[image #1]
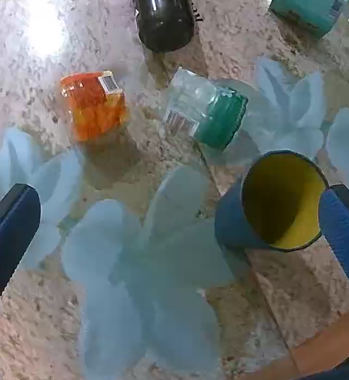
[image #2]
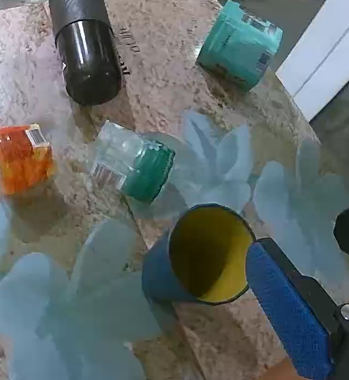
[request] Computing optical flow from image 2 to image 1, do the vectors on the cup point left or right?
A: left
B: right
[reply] B: right
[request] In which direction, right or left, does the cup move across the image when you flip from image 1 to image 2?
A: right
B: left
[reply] B: left
